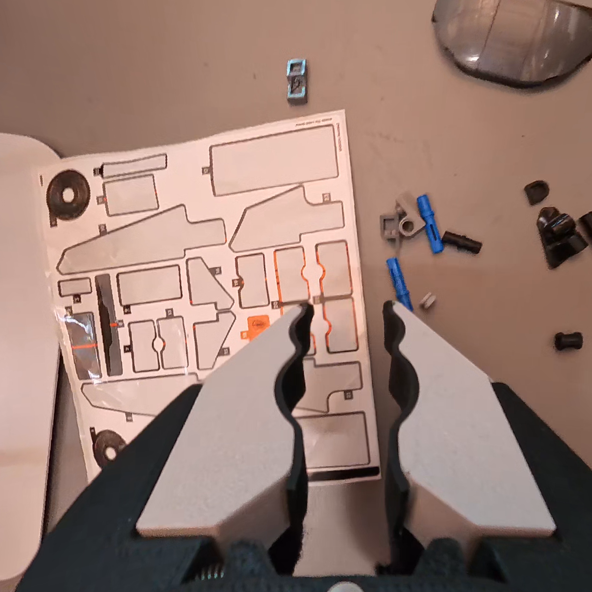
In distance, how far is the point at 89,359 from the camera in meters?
0.195

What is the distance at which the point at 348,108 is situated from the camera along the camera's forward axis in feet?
0.565

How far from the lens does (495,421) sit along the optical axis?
7.4cm

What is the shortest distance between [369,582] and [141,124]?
0.678 feet

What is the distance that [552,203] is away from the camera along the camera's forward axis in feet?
0.478

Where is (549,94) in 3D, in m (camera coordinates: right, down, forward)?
(0.102, -0.079, 0.149)

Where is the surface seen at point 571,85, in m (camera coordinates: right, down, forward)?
(0.110, -0.082, 0.147)

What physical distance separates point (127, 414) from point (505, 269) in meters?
0.184

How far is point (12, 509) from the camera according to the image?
8.04 inches

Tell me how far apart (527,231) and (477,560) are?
0.440 ft

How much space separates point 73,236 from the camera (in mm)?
201

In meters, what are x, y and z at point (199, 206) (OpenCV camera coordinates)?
(-0.041, -0.038, 0.186)

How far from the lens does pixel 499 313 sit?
14.8 centimetres

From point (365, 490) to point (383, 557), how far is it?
0.106 feet

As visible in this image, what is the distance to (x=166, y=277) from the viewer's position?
0.614 feet

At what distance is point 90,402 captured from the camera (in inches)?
7.66
